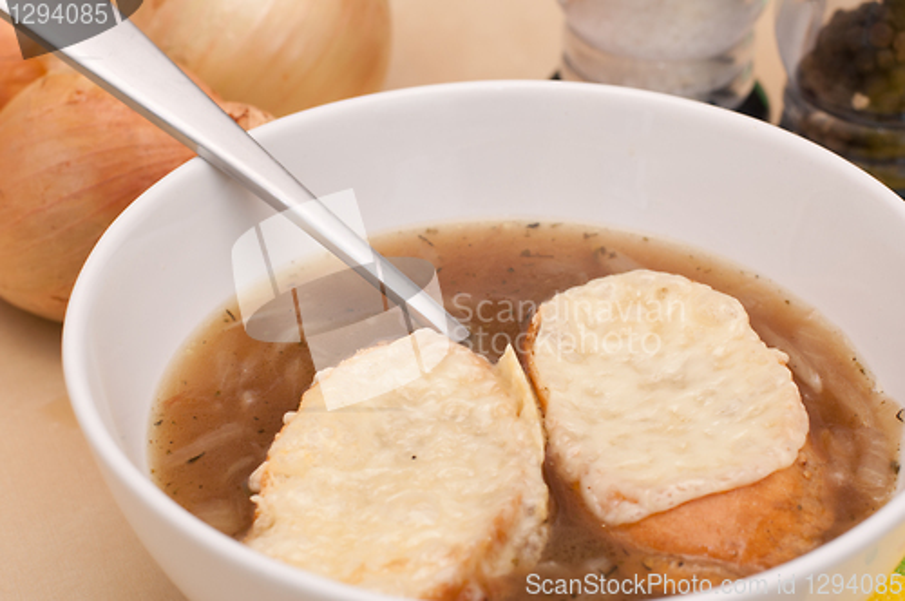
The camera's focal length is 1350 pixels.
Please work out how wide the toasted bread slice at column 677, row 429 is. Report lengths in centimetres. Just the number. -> 4.8
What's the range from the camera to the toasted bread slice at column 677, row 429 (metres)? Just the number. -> 0.257
